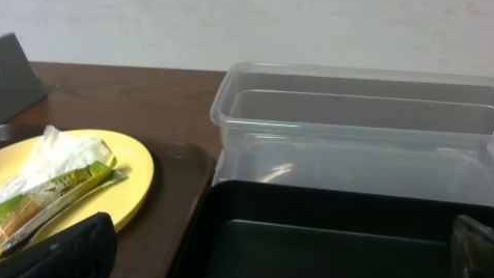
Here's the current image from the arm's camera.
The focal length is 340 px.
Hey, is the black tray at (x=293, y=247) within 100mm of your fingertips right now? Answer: No.
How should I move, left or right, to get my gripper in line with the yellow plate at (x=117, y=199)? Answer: Left.
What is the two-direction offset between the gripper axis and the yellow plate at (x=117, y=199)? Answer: Left by 15.4cm and down by 13.1cm.
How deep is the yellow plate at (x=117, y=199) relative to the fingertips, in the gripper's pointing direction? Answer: 18.8cm.
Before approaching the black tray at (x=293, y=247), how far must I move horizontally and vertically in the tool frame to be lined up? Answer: Right by 1.3cm and down by 14.9cm.
